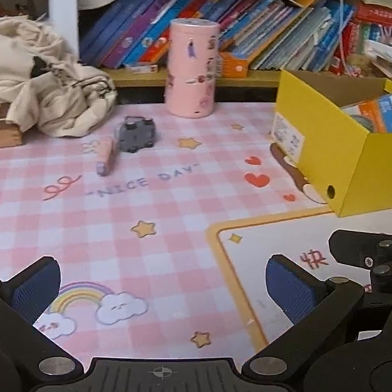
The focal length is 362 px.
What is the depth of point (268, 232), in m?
0.38
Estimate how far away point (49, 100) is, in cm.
52.2
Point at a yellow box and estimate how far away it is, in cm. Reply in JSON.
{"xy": [364, 149], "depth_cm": 35.6}
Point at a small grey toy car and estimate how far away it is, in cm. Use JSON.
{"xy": [135, 133], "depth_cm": 50.1}
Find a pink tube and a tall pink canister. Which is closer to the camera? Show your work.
Pink tube: at (107, 157), depth ≈ 45.9 cm
Tall pink canister: at (192, 67), depth ≈ 56.9 cm
Compare the depths: 45.9 < 56.9
Answer: pink tube
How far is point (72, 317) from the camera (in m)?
0.28
